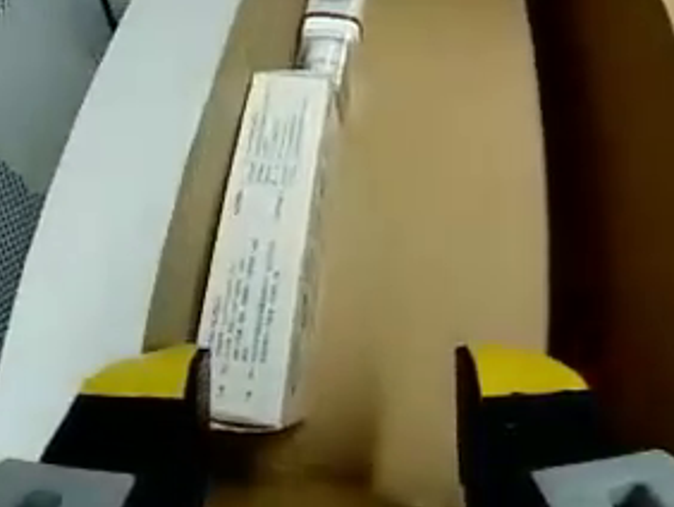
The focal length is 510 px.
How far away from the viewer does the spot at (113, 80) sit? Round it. About 25cm.
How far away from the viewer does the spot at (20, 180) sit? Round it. About 26cm.
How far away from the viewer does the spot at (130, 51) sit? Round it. About 26cm.
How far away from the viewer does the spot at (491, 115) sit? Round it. About 23cm.
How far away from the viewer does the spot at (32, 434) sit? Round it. About 19cm.
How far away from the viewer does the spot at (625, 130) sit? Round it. About 17cm.
